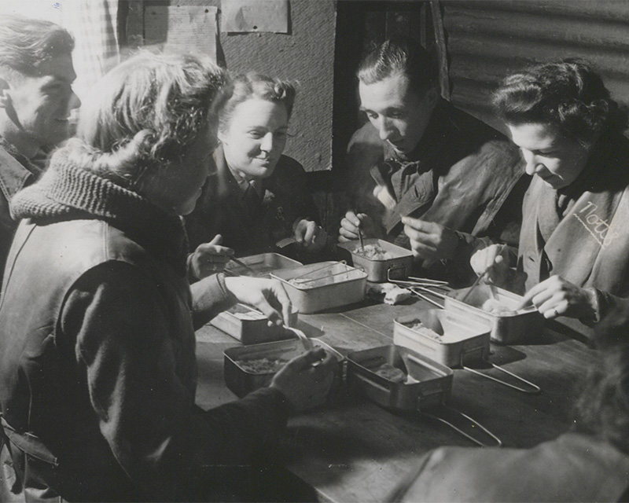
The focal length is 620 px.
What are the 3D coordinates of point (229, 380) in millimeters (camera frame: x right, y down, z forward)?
(-229, 347, 1651)

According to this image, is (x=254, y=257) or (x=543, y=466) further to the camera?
(x=254, y=257)

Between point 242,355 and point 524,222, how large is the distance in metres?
1.44

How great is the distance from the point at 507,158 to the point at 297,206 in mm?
1104

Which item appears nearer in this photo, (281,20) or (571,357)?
(571,357)

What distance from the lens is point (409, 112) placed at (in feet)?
10.2

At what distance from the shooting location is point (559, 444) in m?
1.40

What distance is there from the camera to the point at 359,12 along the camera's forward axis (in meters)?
2.63

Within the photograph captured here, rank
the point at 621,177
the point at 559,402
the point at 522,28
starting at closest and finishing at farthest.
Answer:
the point at 559,402 → the point at 621,177 → the point at 522,28

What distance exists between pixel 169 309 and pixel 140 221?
0.63 ft

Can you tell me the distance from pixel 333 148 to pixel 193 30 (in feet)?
3.76

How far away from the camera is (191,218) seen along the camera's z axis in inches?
108

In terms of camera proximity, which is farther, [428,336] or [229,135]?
[229,135]

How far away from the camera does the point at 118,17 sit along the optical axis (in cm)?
253

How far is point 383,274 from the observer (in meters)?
2.49

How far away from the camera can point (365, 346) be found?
1973 mm

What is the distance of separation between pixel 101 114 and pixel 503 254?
5.55ft

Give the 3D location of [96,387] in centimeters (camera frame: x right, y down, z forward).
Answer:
(-41, 26, 116)

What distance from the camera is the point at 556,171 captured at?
2.24m

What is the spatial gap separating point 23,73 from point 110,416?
1.20 m

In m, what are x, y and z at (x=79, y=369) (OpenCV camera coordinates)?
(-0.47, 0.23, 1.22)

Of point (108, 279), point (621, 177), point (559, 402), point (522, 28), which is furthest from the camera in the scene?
point (522, 28)

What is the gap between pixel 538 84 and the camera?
7.02 ft
